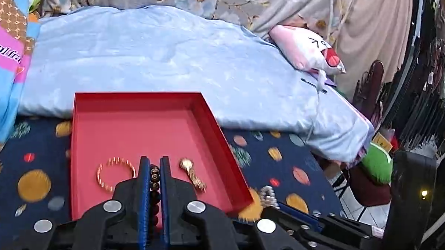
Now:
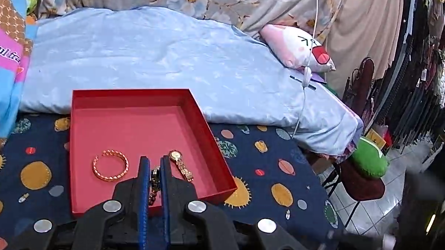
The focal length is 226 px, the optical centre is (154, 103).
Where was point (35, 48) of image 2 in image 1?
[37, 47]
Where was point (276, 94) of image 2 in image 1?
[288, 97]
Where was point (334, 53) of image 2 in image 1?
[344, 55]
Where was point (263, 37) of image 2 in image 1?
[273, 38]
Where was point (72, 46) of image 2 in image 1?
[76, 45]
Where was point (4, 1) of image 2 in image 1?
out of view
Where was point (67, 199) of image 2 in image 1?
[68, 211]
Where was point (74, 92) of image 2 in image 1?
[77, 94]
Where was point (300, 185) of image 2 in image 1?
[315, 195]
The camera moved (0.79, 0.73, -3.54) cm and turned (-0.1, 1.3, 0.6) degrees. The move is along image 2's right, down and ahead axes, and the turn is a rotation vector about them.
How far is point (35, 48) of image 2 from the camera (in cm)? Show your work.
Same point in image 1: (37, 47)
Lens distortion: too large to triangulate
Depth: about 64.3 cm
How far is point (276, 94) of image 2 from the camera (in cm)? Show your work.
Same point in image 1: (288, 97)
Lens distortion: too large to triangulate
Depth: about 67.5 cm
